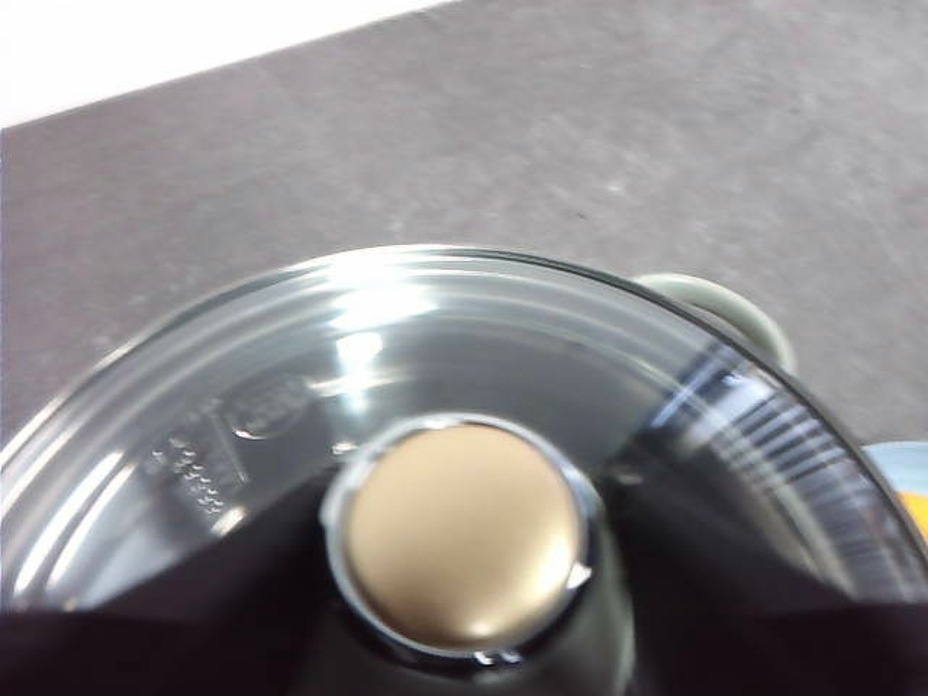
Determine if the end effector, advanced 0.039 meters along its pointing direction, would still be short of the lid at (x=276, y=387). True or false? True.
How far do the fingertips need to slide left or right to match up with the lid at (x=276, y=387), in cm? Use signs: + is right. -6.4
